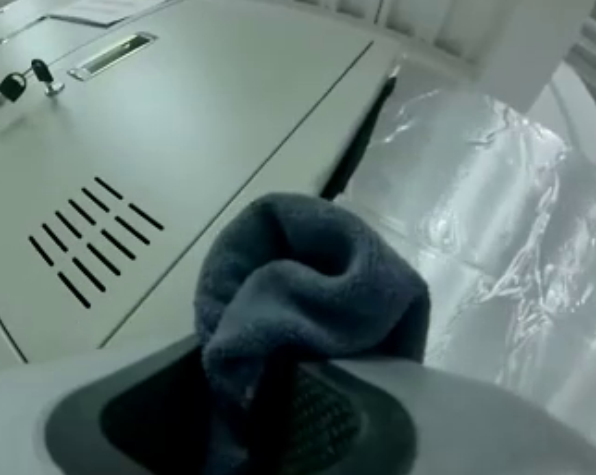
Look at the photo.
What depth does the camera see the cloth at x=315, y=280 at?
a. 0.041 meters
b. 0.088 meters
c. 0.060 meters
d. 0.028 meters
b.
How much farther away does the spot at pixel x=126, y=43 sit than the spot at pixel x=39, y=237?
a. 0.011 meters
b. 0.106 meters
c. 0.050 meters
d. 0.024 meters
b.
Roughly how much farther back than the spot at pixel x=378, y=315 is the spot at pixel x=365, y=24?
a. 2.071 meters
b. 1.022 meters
b.
